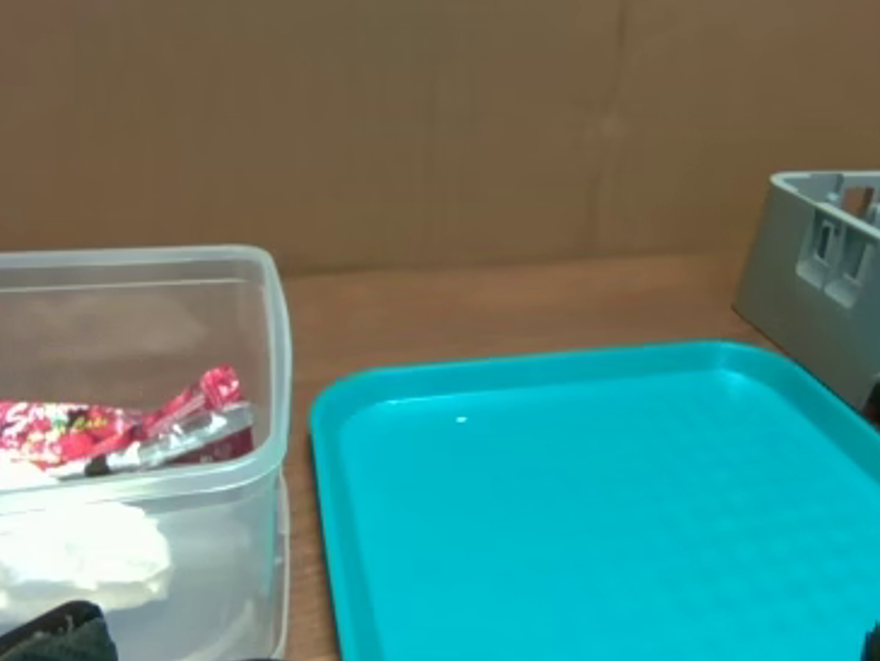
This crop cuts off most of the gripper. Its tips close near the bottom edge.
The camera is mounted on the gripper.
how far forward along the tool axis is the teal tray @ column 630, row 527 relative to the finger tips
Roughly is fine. 23 cm or so.
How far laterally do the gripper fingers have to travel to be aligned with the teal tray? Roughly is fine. I'd say 7 cm right.
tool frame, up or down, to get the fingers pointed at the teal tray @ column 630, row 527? You'd move down.
